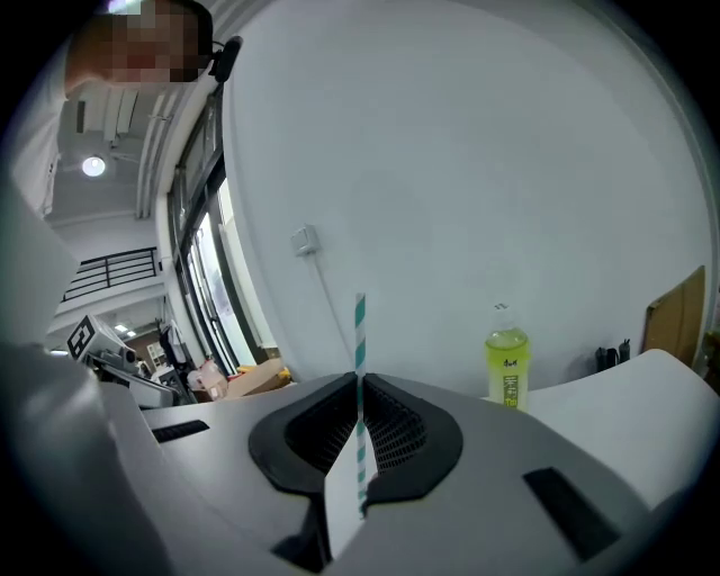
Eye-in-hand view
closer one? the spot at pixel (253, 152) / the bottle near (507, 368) bottle near (507, 368)
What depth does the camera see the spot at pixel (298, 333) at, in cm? 63
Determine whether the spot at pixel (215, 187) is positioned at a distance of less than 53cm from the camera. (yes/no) no
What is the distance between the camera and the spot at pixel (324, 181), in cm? 46
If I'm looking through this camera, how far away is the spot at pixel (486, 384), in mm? 387
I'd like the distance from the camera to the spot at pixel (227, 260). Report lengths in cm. 132
